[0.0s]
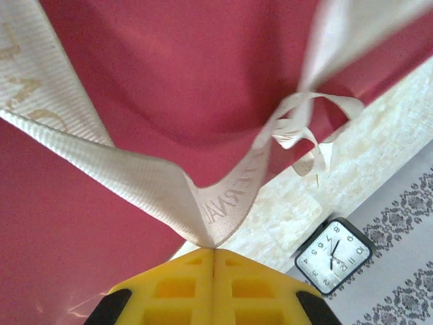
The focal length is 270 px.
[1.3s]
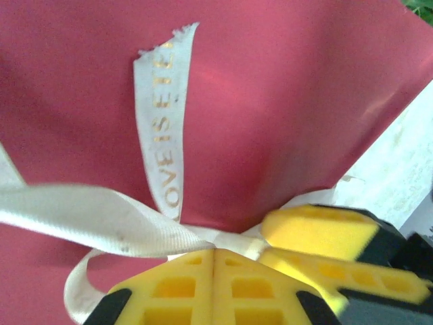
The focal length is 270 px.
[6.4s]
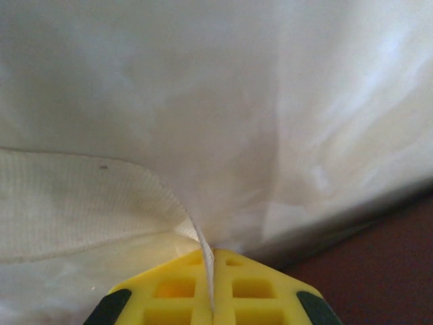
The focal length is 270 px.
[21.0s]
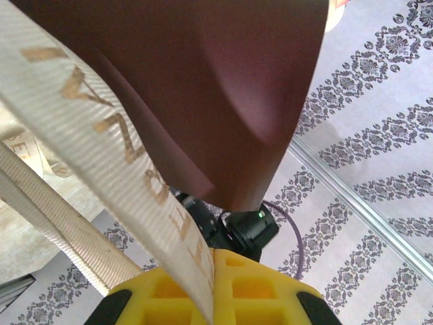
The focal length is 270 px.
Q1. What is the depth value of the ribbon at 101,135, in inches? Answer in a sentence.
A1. Seen from the camera, the ribbon at 101,135 lies at a depth of 1.9 inches.

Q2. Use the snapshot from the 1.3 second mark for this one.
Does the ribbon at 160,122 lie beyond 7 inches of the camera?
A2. No

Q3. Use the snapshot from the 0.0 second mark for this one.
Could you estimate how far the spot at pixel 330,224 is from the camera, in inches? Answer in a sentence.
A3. The estimated depth of the spot at pixel 330,224 from the camera is 21.6 inches.

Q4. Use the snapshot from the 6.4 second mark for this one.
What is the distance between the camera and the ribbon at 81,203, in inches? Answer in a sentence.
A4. The z-distance from the camera to the ribbon at 81,203 is 2.4 inches.

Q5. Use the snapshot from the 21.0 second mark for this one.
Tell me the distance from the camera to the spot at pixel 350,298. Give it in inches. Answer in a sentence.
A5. Looking through the camera, the spot at pixel 350,298 is about 28.9 inches away.

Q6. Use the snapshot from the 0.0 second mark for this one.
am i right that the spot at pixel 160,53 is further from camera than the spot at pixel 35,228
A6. No

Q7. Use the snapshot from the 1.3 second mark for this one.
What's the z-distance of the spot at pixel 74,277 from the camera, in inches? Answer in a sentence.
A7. As far as I can tell, the spot at pixel 74,277 is 5.5 inches from the camera.

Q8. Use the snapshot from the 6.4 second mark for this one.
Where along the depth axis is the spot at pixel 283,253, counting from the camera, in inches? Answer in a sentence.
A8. Seen from the camera, the spot at pixel 283,253 lies at a depth of 4.4 inches.

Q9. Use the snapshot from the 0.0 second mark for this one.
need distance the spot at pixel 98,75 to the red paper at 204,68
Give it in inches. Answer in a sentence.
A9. In the real scene, the spot at pixel 98,75 and the red paper at 204,68 are separated by 1.9 inches, point to point.

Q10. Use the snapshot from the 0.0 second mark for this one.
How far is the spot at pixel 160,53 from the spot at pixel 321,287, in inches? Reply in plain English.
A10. Straight-line distance, the spot at pixel 160,53 to the spot at pixel 321,287: 23.2 inches.

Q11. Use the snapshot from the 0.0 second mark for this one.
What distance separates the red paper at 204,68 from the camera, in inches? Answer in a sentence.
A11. The distance between the lens and the red paper at 204,68 is 5.0 inches.

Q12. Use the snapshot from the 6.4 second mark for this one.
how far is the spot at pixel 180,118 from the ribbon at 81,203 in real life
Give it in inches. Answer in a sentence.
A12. The Euclidean distance from the ribbon at 81,203 to the spot at pixel 180,118 measures 1.2 inches.

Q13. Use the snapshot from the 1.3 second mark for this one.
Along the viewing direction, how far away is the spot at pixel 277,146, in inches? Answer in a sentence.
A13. In camera coordinates, the spot at pixel 277,146 has a depth of 6.8 inches.

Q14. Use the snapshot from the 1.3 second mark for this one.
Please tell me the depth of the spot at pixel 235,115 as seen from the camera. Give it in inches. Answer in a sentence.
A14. The range from the camera to the spot at pixel 235,115 is 5.7 inches.

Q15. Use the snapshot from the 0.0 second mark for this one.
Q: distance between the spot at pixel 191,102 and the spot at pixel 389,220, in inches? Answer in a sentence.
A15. From the spot at pixel 191,102 to the spot at pixel 389,220 it is 27.2 inches.

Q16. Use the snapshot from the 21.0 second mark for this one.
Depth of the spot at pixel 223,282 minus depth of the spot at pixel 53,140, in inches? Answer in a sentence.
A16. The camera's distance to the spot at pixel 223,282 is greater than its distance to the spot at pixel 53,140 by 1.0 inches.

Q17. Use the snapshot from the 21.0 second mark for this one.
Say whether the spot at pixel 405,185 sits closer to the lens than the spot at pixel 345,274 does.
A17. Yes

